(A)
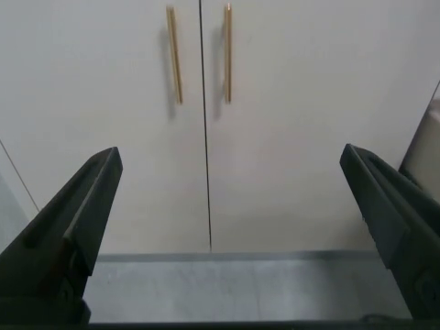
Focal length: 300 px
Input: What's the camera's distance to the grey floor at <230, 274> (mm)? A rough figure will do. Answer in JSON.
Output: {"answer_mm": 877}
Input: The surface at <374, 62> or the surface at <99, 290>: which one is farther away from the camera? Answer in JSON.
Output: {"answer": "surface at <99, 290>"}
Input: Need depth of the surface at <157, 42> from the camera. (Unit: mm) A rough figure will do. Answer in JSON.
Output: {"answer_mm": 452}
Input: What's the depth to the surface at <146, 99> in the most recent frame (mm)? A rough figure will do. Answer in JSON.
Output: {"answer_mm": 512}
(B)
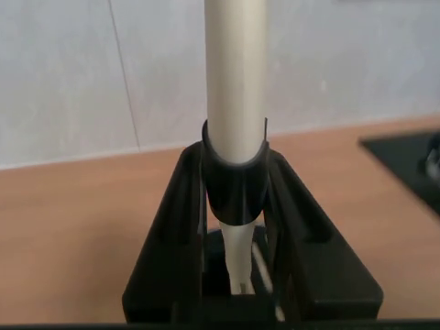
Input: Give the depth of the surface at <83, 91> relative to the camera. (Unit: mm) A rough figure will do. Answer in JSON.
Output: {"answer_mm": 589}
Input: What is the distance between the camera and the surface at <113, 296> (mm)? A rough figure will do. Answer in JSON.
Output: {"answer_mm": 384}
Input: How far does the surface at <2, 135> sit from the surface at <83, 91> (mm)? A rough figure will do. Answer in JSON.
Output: {"answer_mm": 205}
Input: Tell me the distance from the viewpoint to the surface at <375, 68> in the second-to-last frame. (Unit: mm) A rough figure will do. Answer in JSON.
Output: {"answer_mm": 495}
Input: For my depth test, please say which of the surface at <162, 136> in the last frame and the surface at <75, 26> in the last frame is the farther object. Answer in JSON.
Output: {"answer": "surface at <162, 136> in the last frame"}
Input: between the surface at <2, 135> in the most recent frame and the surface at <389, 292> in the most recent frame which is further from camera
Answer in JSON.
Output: {"answer": "surface at <2, 135> in the most recent frame"}
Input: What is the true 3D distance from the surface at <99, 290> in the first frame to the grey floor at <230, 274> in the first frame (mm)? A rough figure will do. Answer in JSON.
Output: {"answer_mm": 380}
